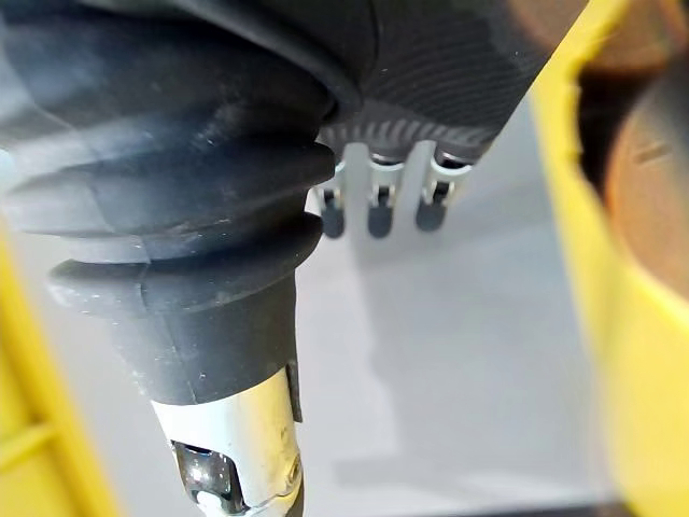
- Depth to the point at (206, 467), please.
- Roughly 7.9 cm from the viewpoint.
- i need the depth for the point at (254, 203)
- That's 5.6 cm.
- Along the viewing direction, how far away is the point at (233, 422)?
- It's about 7.7 cm away.
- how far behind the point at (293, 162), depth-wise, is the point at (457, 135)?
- 3.5 cm, approximately.
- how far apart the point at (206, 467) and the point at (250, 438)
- I'd say 1.2 cm.
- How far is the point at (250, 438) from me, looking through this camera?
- I'd say 8.0 cm.
